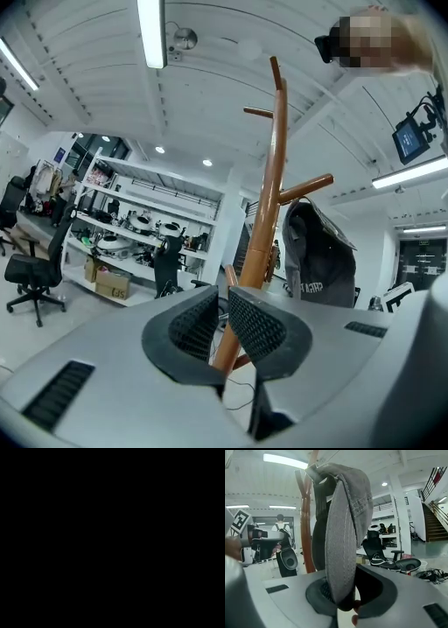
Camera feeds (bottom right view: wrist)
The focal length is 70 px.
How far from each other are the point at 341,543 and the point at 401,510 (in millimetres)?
1884

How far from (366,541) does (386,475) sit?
232.0cm

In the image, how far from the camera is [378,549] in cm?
117.9

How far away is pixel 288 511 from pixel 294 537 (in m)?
1.750

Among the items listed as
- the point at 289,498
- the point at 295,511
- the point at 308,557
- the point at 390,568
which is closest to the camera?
the point at 308,557

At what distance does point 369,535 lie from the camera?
1086 millimetres

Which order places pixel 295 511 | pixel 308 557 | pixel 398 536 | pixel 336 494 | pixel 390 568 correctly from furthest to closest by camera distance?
pixel 295 511 > pixel 398 536 > pixel 390 568 > pixel 308 557 > pixel 336 494

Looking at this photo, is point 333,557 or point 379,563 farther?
point 379,563

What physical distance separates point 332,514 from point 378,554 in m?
1.351

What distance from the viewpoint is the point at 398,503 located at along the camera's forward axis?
1.121m

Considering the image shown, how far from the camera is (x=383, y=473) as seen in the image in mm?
1338

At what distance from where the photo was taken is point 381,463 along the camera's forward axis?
1028mm

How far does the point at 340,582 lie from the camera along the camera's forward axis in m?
0.081

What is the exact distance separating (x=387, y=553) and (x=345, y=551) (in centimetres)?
173.0

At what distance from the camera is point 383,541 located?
301.1 cm

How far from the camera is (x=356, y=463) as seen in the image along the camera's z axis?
1195 mm

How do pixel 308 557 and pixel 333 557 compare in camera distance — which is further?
pixel 308 557

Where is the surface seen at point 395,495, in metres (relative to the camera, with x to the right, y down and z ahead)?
(1.365, -1.014, 1.136)

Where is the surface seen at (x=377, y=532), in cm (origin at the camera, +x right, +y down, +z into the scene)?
(75.9, -11.1, 119.4)

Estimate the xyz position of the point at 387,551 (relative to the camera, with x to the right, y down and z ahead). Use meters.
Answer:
(1.200, 0.335, 1.440)

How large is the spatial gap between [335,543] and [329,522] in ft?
0.068

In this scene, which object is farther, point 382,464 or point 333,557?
point 382,464

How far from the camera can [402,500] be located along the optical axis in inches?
41.13
